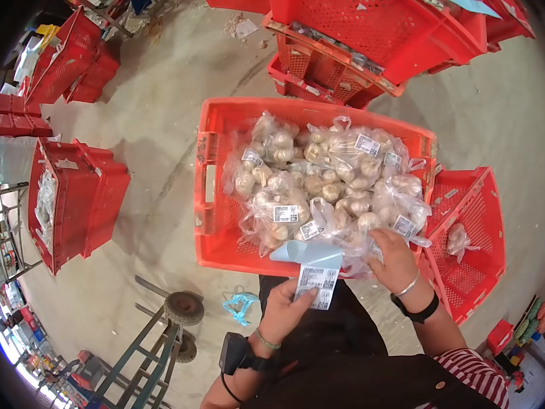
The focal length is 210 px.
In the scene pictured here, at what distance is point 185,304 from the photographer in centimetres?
105.1

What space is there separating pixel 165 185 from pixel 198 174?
735 millimetres

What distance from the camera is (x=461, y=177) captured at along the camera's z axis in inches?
22.53

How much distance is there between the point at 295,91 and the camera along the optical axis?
90.8cm

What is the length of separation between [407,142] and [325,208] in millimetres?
339

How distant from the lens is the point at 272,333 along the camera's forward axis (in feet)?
0.901

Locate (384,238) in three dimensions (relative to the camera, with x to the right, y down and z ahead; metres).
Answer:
(0.198, 0.060, 0.329)

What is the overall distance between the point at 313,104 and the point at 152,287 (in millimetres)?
1432

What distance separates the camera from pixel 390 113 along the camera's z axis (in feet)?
3.098

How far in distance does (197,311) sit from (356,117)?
1.209m

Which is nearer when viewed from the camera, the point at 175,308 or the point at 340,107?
the point at 340,107

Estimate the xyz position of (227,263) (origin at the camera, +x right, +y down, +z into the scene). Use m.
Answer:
(-0.117, 0.150, 0.513)

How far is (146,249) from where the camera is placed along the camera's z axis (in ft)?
3.670

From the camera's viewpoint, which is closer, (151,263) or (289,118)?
(289,118)

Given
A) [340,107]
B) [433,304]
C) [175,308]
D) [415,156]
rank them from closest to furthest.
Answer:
[433,304]
[340,107]
[415,156]
[175,308]

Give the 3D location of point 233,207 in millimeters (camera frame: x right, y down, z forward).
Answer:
(-119, 10, 636)

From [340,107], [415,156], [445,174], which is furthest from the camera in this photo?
[445,174]

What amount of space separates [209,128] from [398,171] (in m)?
0.520

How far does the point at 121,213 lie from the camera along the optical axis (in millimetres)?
1048

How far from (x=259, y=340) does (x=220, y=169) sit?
385 mm

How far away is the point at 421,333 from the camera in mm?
257

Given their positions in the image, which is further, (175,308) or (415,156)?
(175,308)

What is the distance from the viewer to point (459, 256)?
66.8 centimetres
